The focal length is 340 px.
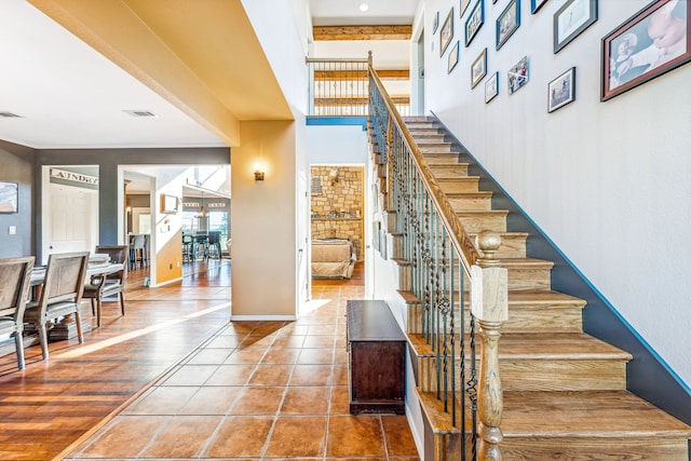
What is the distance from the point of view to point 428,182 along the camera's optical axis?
1.56 m

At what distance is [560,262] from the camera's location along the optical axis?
218cm

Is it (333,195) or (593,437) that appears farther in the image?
(333,195)

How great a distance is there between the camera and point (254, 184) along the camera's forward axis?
441 cm

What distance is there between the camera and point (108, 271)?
4.18m

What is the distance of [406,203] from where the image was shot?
2.17 metres

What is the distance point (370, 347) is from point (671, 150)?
183 cm

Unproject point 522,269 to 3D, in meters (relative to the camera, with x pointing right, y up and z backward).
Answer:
(1.17, -0.26, -2.23)

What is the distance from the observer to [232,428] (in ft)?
6.88

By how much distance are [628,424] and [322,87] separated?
10075 millimetres

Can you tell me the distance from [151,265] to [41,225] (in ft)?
6.03

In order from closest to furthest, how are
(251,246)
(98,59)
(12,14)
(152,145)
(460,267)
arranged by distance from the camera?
(460,267), (12,14), (98,59), (251,246), (152,145)

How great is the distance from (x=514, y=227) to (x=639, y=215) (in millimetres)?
1090

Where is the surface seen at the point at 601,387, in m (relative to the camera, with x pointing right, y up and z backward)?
(1.25, -0.76, -1.64)

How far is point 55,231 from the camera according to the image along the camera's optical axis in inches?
258

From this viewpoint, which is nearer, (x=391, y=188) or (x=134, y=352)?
(x=391, y=188)

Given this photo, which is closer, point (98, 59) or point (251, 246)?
point (98, 59)

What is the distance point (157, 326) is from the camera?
4.16 metres

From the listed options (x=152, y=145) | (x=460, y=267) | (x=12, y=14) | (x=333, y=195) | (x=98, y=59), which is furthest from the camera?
(x=333, y=195)

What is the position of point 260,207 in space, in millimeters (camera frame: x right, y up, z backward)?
(-1112, 298, -4414)

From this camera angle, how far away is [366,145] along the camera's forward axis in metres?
6.00

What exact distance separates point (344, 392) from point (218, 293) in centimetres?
432

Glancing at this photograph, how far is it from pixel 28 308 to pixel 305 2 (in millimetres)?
6054
